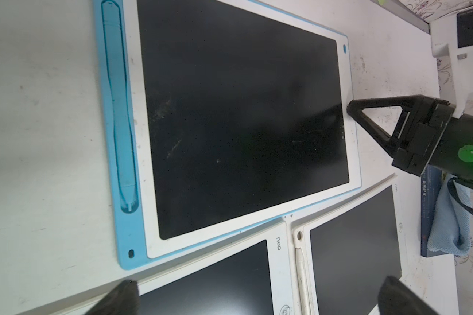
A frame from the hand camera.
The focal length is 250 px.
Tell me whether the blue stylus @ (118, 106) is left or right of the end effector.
left
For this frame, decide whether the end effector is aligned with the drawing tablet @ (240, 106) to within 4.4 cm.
yes
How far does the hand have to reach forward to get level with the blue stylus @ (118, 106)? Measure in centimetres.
8.8
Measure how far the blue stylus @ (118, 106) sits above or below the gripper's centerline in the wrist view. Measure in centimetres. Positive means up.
4.2
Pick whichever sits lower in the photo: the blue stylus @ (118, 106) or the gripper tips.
the gripper tips
